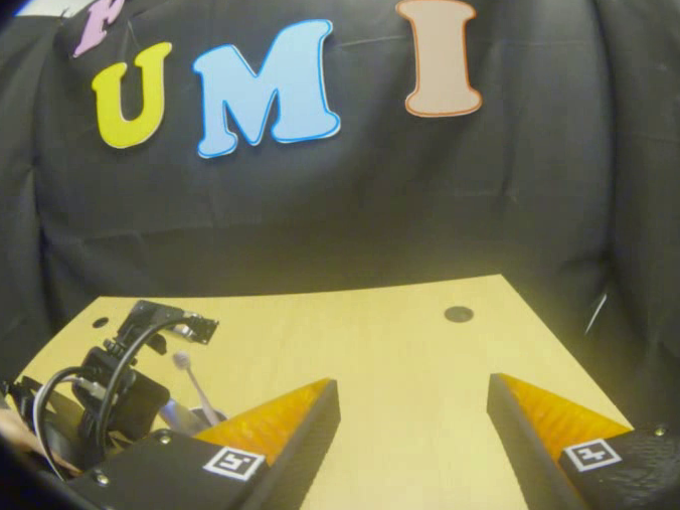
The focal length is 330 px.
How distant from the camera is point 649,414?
0.33 metres

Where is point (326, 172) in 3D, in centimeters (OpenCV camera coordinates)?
(-3.2, -19.0, 64.7)

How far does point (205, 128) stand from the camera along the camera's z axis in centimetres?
66.4

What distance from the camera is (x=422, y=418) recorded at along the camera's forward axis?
0.33m

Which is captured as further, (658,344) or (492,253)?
(492,253)

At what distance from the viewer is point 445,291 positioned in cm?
64.7

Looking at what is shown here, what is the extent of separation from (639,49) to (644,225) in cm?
37.5

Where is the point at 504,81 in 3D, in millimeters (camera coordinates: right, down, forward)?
(299, -383, 483)

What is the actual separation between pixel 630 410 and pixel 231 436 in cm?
74.9

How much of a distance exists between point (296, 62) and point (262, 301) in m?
0.59

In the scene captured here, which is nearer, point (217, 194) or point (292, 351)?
point (292, 351)

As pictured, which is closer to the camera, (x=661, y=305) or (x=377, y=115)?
(x=661, y=305)

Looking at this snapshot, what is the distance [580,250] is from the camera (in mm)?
516

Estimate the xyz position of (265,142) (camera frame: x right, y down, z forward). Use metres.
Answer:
(-0.170, -0.268, 0.648)

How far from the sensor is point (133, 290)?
910 millimetres

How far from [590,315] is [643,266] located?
0.674ft

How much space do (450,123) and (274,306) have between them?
1.822 ft

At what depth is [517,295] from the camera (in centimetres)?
57.2

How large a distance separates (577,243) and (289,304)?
0.62 m

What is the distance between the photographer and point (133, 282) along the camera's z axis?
89.4 cm

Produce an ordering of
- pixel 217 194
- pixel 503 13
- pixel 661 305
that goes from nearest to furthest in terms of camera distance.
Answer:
pixel 661 305, pixel 503 13, pixel 217 194

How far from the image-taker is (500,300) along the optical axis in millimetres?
567

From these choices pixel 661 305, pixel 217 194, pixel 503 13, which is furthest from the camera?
pixel 217 194
